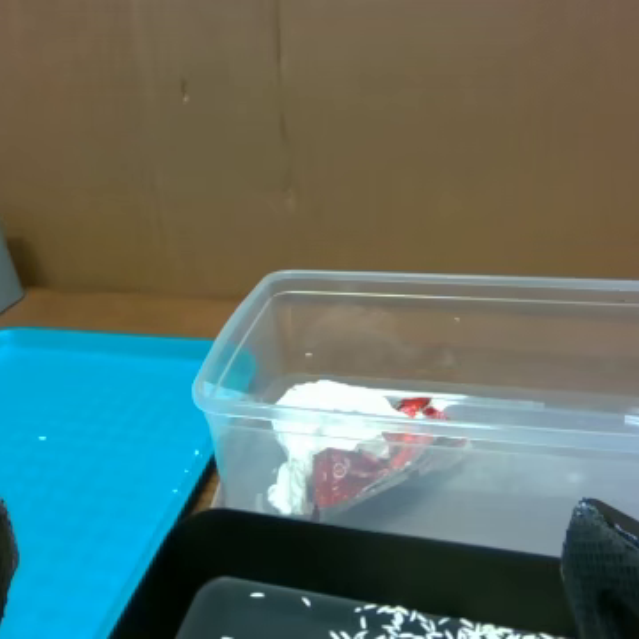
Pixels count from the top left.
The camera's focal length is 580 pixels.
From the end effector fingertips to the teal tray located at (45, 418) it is 412 millimeters.
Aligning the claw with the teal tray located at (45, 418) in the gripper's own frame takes 194 millimeters to the left and 192 millimeters down.
